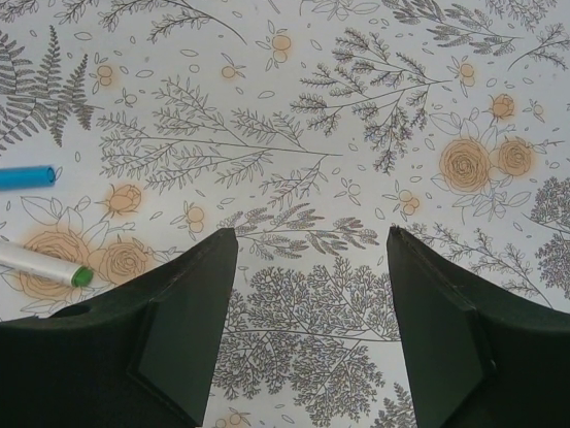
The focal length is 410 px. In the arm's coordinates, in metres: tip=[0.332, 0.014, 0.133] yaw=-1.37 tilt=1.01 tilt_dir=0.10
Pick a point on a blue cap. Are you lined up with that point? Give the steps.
Blue cap: pixel (21, 177)
Spot straight below the gripper: (284, 238)
Error right in the image ≈ -0.157 m
Error up in the image ≈ 0.034 m
Image right, in the arm's axes = (cos(yaw), sin(yaw)) = (cos(-1.37), sin(-1.37)) = (0.199, -0.980)
Image up, in the arm's axes = (-sin(yaw), cos(yaw)) = (0.980, 0.199)
Move = error right × image right + error up × image up = -0.157 × (0.199, -0.980) + 0.034 × (0.980, 0.199) = (0.002, 0.161) m
Goal = tip + move = (0.332, 0.014) + (0.002, 0.161) = (0.334, 0.175) m
Length of the move = √(0.002² + 0.161²) = 0.161 m
Lined up (within 0.02 m)? 0.161 ≥ 0.02, so no
